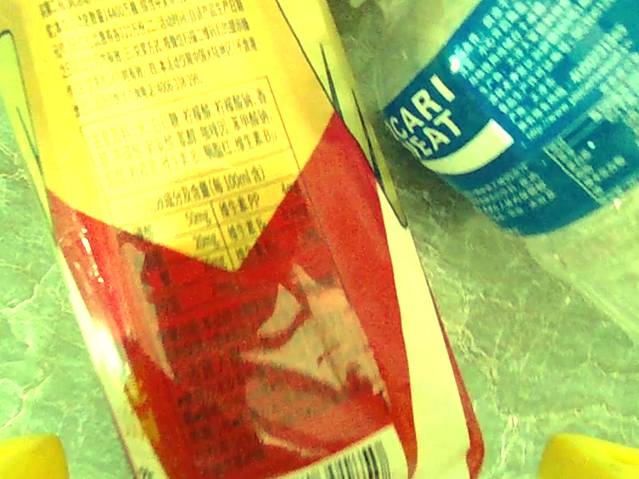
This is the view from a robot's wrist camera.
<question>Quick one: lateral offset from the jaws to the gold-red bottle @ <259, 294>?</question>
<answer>Left 0.7 cm</answer>
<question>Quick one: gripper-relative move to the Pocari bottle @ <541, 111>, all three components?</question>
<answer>Right 4.3 cm, then up 6.2 cm, then forward 2.2 cm</answer>
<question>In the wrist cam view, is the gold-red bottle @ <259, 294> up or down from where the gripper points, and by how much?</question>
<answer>Up 3.7 cm</answer>
